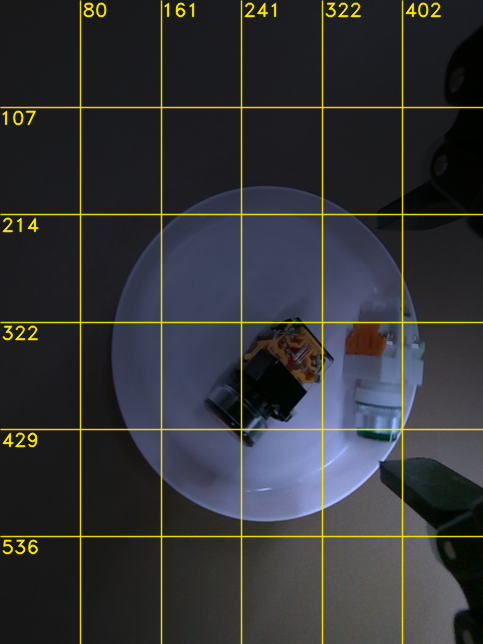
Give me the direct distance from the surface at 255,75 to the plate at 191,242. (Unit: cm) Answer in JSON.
{"estimate_cm": 11.8}

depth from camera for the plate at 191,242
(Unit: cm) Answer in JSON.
{"estimate_cm": 21.5}

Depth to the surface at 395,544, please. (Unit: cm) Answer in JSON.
{"estimate_cm": 25.3}

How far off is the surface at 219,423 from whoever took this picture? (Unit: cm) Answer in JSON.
{"estimate_cm": 20.9}

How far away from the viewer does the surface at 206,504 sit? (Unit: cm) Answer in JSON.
{"estimate_cm": 19.8}

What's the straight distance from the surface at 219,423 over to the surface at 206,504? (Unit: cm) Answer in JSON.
{"estimate_cm": 4.1}

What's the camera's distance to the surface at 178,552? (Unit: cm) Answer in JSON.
{"estimate_cm": 21.0}

